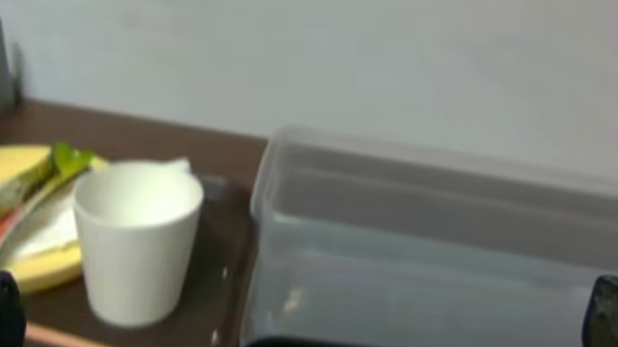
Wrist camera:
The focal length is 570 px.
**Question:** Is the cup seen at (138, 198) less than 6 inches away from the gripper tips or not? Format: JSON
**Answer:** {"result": false}

